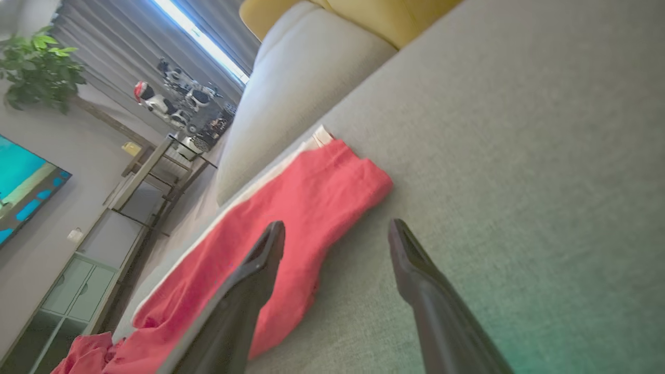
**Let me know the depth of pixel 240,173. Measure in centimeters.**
60.8cm

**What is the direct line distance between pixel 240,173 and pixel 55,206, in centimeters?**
267.0cm

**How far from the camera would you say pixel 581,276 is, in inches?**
3.7in

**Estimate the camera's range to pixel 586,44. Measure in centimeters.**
13.9cm

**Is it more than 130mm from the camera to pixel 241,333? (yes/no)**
no

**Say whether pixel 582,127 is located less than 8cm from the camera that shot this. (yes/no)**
no

